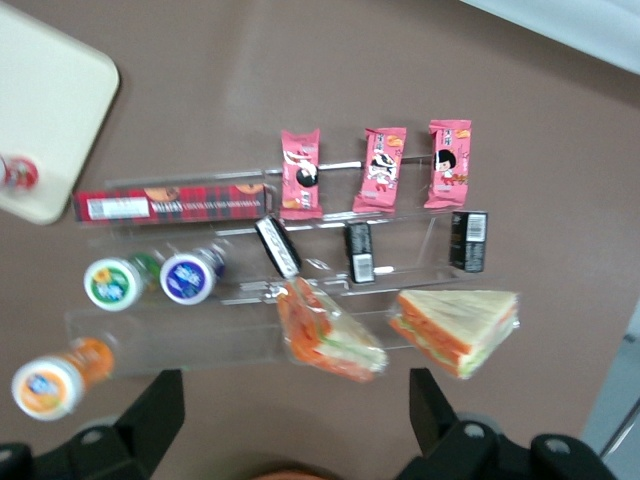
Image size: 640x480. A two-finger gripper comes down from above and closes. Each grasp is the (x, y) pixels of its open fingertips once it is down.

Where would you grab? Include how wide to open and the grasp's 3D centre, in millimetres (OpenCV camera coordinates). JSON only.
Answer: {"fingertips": [[327, 242], [385, 242]], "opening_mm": 74, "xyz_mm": [40, 3, 485]}

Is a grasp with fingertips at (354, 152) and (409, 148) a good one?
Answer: Yes

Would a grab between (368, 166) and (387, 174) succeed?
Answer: No

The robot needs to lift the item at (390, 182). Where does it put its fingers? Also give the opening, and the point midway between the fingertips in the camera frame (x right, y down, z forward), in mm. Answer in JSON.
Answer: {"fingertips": [[354, 168], [401, 174]], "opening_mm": 68, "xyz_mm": [77, -100, 555]}

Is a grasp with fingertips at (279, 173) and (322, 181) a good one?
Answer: Yes

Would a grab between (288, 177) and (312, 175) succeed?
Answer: No

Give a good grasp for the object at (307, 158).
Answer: [[276, 176], [324, 175]]

